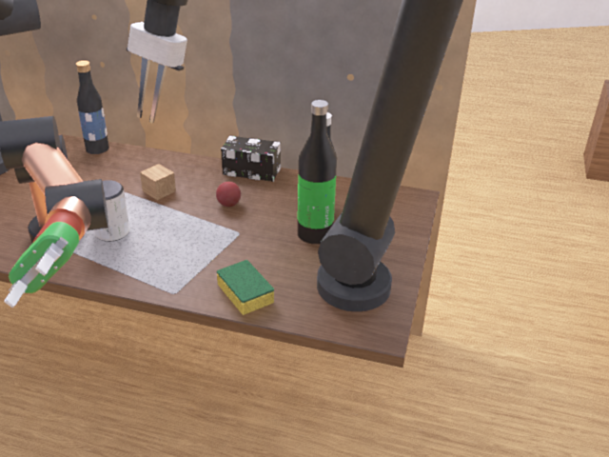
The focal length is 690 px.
* **depth excess of the box at x=250, y=158 over the sponge at x=245, y=287:** 0.34 metres.
* **farther one between the point at x=6, y=103 and the point at x=323, y=255:** The point at x=6, y=103.
* **estimated depth of the bottle at x=316, y=180:** 1.36 metres.
* **the point at x=391, y=248 depth:** 1.44 metres.
* **more distant: the point at x=36, y=258 or the point at x=68, y=34:** The point at x=68, y=34.
* **the point at x=468, y=287 depth (from camera):** 2.30 metres.
* **depth reading for the point at x=236, y=148:** 1.63 metres.
